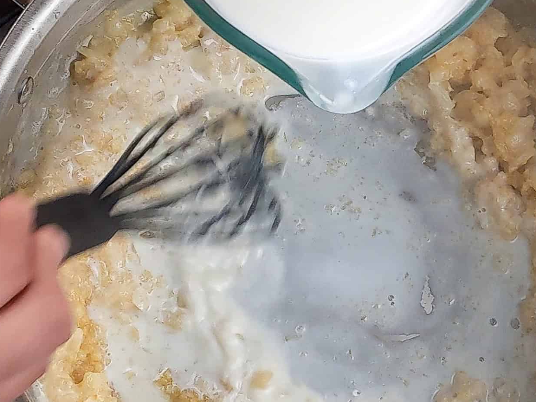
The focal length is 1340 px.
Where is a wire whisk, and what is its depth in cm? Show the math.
Position in the image: (195, 178)
Opposite edges: (92, 192), (267, 170)
Size in pixels = √((267 - 92)² + (192 - 170)²) = 176 px
Actual size ≈ 8.3 cm
Depth = focal length × actual size / size in pixels = 1340 × 8.3 / 176 = 63.2 cm
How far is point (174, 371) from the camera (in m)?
0.62
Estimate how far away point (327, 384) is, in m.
0.63
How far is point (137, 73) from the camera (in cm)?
61.5
